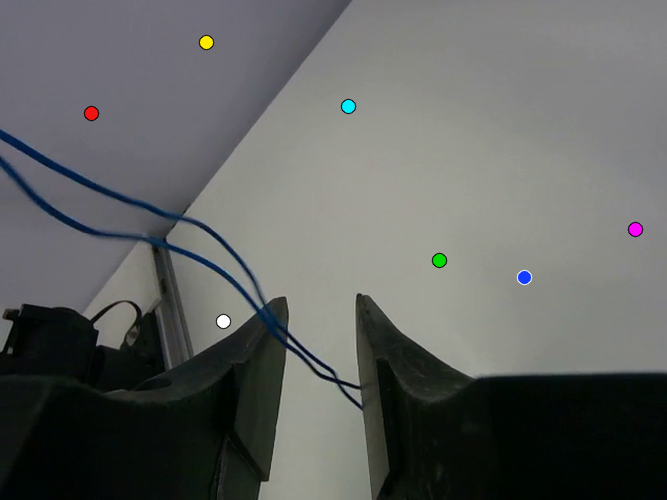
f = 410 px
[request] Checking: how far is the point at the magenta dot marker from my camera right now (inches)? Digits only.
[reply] 8.5
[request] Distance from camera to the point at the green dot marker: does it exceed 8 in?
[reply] Yes.
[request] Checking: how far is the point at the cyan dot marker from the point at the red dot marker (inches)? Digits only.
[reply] 14.6
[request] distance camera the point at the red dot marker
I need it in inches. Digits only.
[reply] 22.2
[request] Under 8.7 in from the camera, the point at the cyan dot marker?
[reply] No.
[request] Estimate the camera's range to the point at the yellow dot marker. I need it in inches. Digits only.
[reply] 22.5
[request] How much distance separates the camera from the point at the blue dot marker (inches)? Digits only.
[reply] 9.5
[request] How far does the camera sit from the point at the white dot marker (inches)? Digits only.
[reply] 16.8
